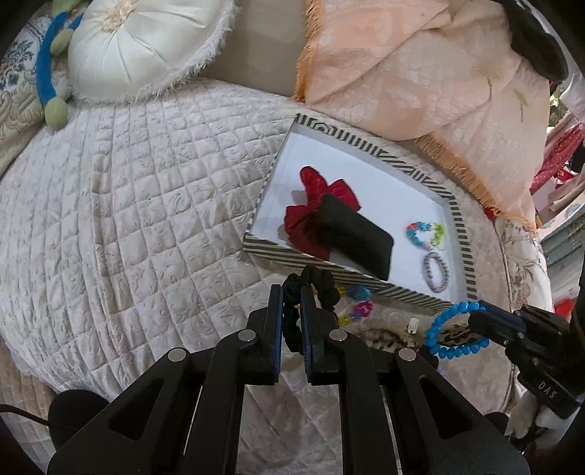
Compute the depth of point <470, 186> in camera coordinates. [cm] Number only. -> 44.8
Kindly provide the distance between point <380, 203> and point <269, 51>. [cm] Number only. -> 38.2
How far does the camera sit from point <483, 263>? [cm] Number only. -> 34.5
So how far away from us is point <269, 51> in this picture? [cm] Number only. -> 34.5
